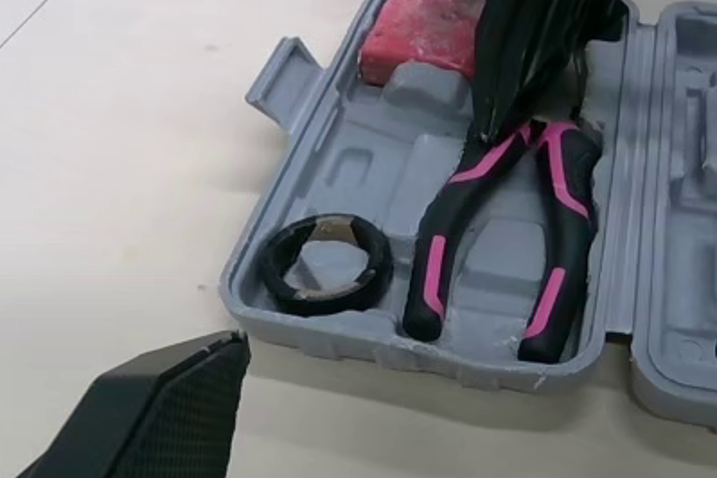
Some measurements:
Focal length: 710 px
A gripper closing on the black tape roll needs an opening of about 2 in.
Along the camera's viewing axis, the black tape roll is 9 in out.
